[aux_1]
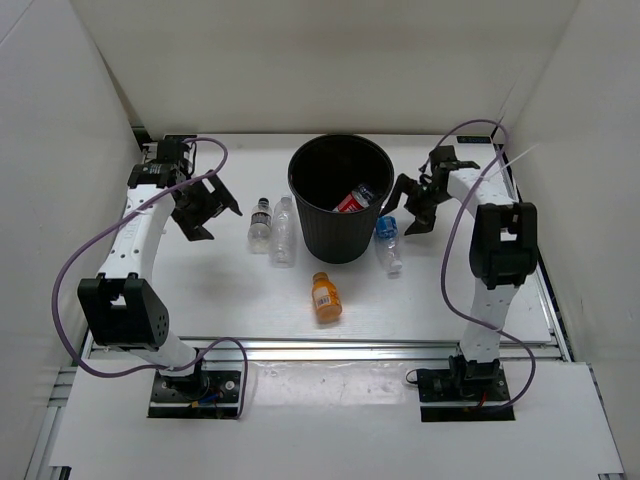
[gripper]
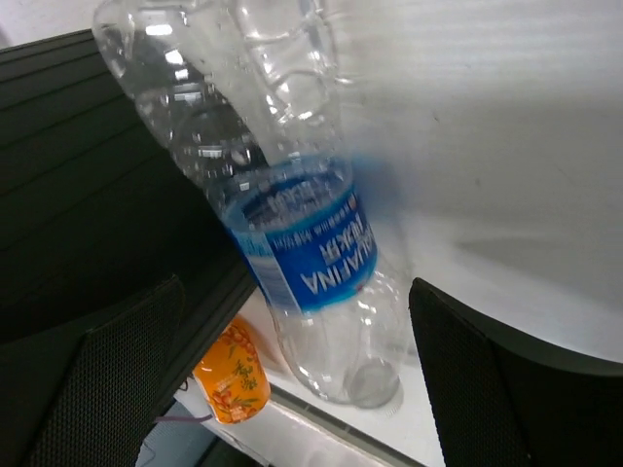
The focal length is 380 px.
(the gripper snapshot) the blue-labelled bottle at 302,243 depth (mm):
135
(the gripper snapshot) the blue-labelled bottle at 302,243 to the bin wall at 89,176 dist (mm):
88
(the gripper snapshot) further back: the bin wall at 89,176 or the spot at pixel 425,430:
spot at pixel 425,430
